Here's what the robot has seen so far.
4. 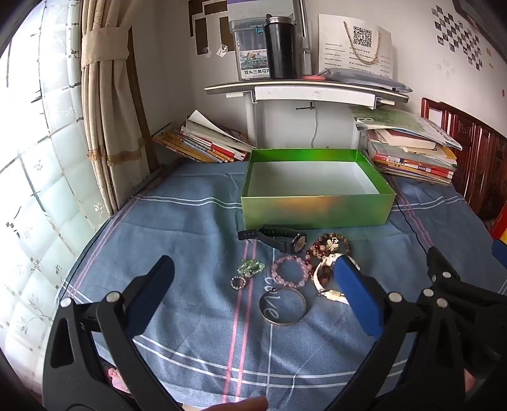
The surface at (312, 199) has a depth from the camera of 0.294 meters.
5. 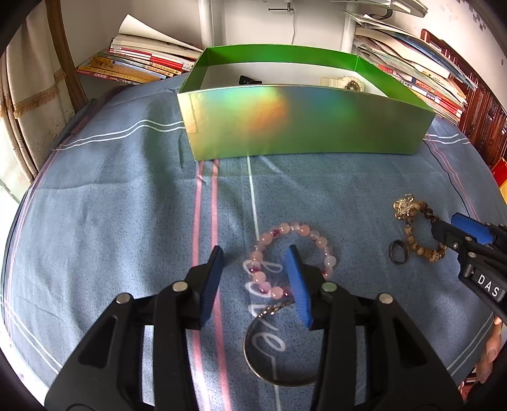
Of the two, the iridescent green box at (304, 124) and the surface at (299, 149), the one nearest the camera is the iridescent green box at (304, 124).
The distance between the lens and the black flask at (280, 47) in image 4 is 0.319 meters.
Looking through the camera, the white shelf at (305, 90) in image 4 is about 0.315 meters away.
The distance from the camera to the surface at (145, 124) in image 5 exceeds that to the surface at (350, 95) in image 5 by 0.090 meters.
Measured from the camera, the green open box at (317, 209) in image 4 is 0.305 meters away.
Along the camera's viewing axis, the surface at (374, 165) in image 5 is 0.178 meters out.
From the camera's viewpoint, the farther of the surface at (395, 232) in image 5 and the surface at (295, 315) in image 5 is the surface at (395, 232) in image 5.
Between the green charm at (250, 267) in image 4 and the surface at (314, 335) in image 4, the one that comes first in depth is the surface at (314, 335) in image 4.
